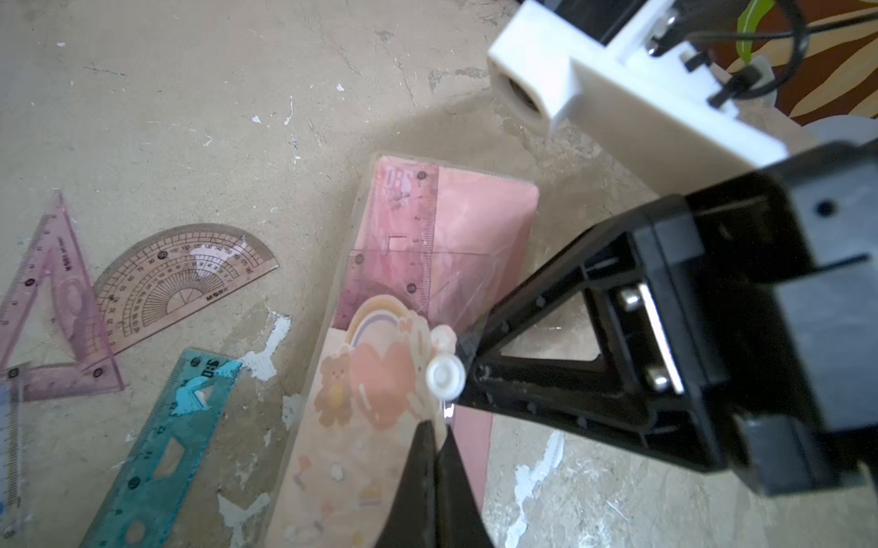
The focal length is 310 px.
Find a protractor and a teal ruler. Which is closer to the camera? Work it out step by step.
Protractor: pixel (185, 280), depth ≈ 17.4 cm
Teal ruler: pixel (161, 450), depth ≈ 14.1 cm
Compare the depths: 14.1 < 17.4
Answer: teal ruler
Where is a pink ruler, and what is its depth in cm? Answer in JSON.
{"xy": [414, 228], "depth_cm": 13.3}
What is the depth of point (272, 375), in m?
0.161
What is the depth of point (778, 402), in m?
0.069
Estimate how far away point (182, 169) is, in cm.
20.5
